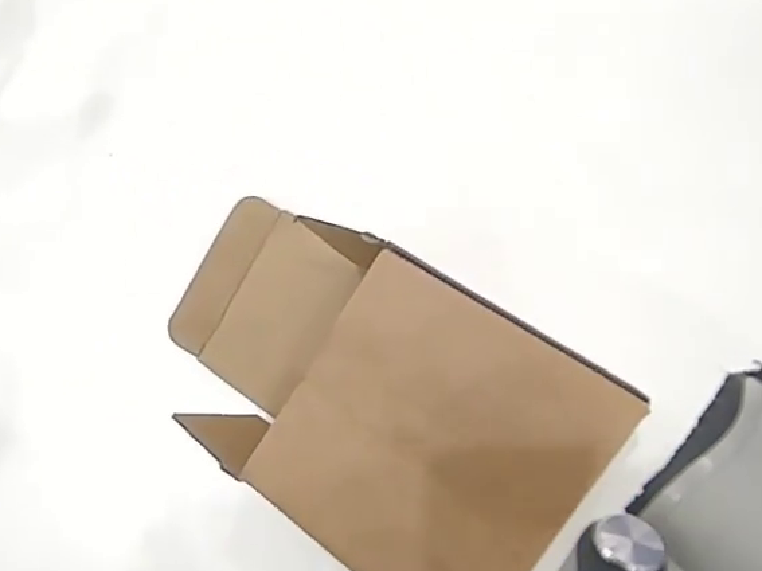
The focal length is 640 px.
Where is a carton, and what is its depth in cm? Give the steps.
Pixel: (434, 440)
Opposite edges: (289, 518), (458, 285)
Apparent span = √((458 - 289)² + (518 - 285)²) = 288 px
True span ≈ 8.5 cm
Distance from the camera = focal length × true span / apparent span = 640 × 8.5 / 288 = 18.9 cm
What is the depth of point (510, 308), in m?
0.25
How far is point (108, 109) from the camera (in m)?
0.34
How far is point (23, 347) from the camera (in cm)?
34.8
